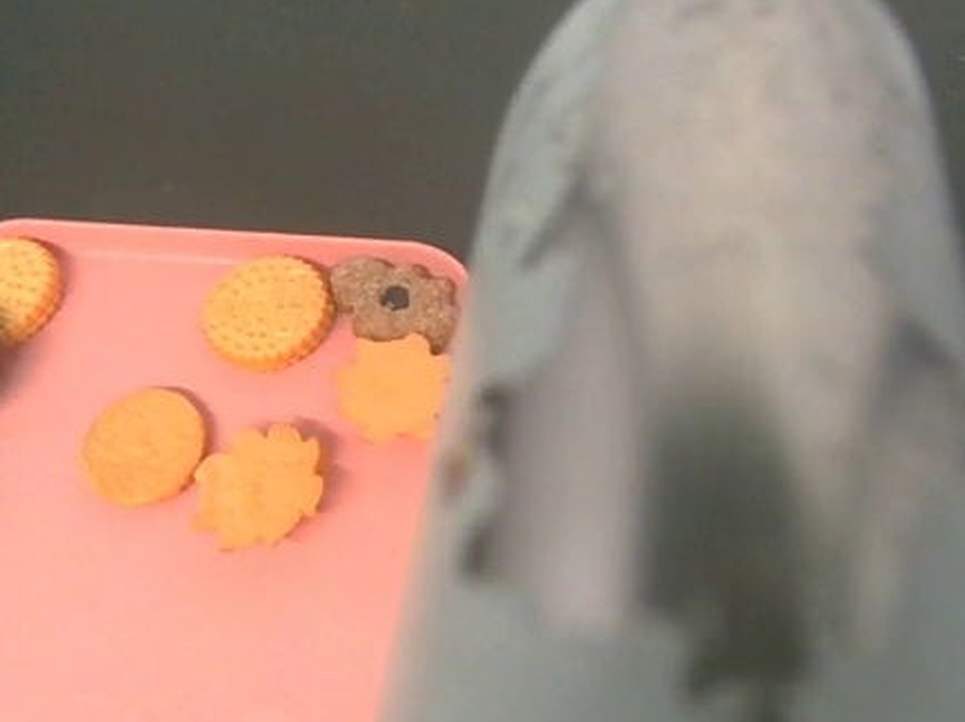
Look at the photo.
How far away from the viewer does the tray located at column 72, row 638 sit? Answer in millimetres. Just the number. 294
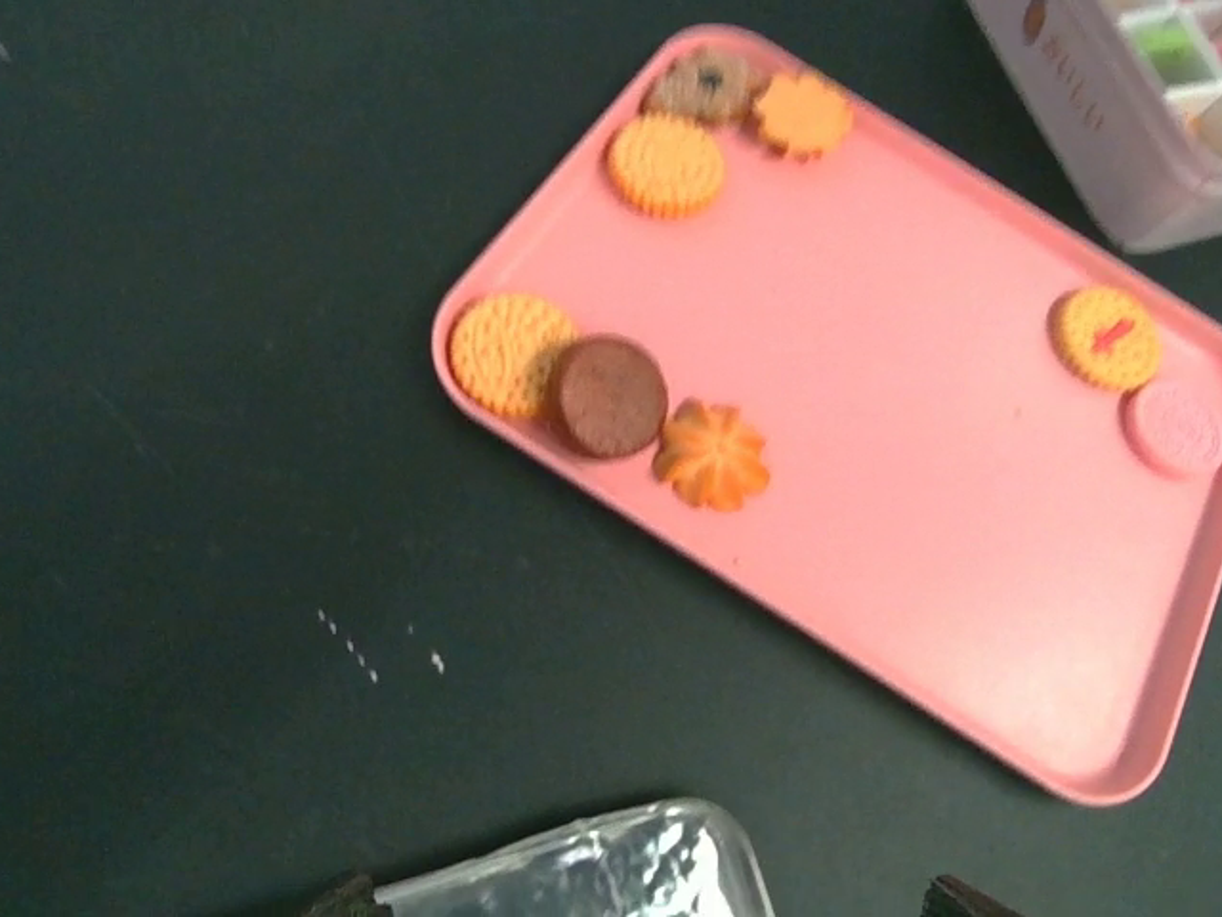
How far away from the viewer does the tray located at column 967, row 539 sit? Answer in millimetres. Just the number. 318
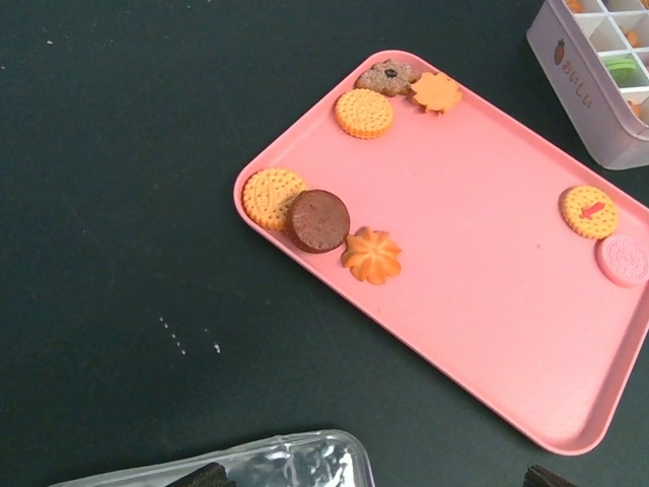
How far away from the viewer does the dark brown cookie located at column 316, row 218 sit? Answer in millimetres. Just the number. 300
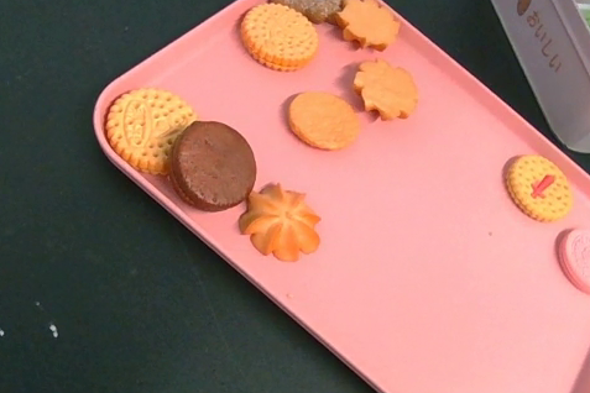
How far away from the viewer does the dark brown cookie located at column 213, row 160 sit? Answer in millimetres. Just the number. 261
